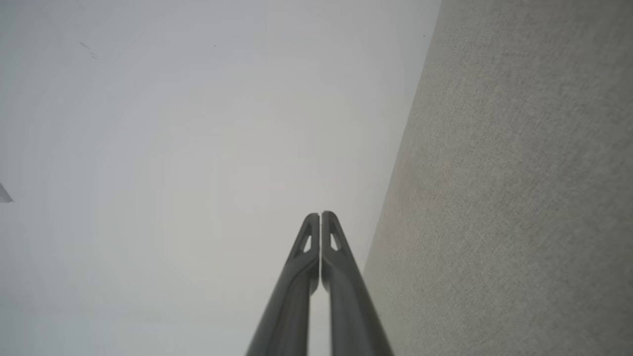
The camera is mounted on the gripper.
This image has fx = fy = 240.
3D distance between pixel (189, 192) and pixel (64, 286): 55 centimeters.
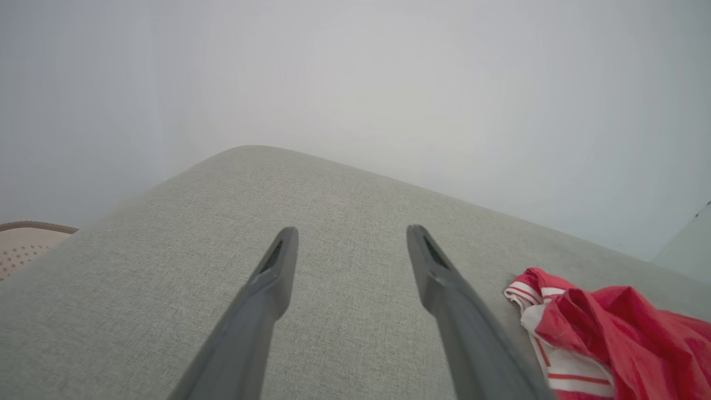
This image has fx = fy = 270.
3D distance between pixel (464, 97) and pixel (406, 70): 13 centimeters.
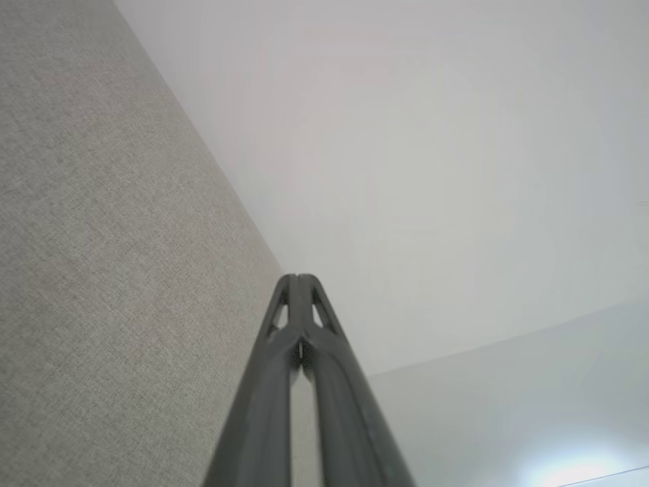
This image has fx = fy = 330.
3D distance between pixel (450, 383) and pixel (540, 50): 72 centimeters.
